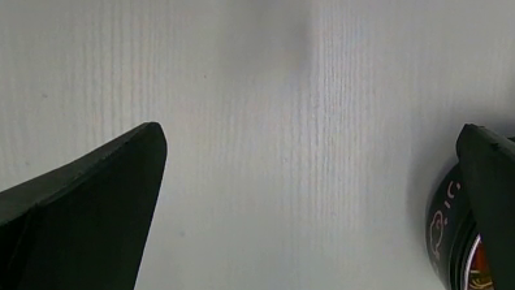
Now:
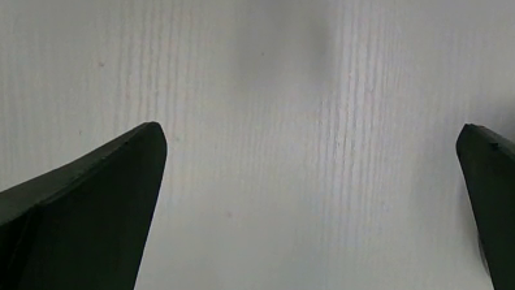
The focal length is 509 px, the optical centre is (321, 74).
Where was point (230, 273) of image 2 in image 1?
[189, 287]
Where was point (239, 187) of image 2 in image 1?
[193, 205]
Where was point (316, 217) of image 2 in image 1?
[270, 228]
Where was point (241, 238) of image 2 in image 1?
[197, 253]
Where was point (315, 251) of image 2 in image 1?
[271, 261]
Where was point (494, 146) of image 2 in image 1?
on the gripper
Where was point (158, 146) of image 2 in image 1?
on the gripper
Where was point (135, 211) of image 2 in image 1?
on the gripper
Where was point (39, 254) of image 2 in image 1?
on the gripper
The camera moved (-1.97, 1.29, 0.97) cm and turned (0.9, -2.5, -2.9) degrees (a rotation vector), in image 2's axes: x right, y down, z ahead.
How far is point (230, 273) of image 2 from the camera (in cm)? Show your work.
Same point in image 1: (189, 287)
Lens distortion: small
Corrected for the turn = (189, 287) rotated by (-0.9, 2.5, 2.9) degrees = (201, 288)
Parallax in x = 201 − 230 = -29 px
Pixels from centre = 201 − 321 = -120 px
Depth = (focal length × move right − pixels from centre × move ahead) / parallax = (509 × (-1.97) − (-120) × 0.97) / (-29) = (-1002.73 − (-116.4)) / (-29) = -886.33 / (-29) = 30.6 cm
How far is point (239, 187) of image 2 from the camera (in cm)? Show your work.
Same point in image 1: (193, 205)
Lens distortion: small
Corrected for the turn = (193, 205) rotated by (-0.9, 2.5, 2.9) degrees = (209, 206)
Parallax in x = 209 − 239 = -30 px
Pixels from centre = 209 − 321 = -112 px
Depth = (focal length × move right − pixels from centre × move ahead) / parallax = (509 × (-1.97) − (-112) × 0.97) / (-30) = (-1002.73 − (-108.64)) / (-30) = -894.09 / (-30) = 29.8 cm
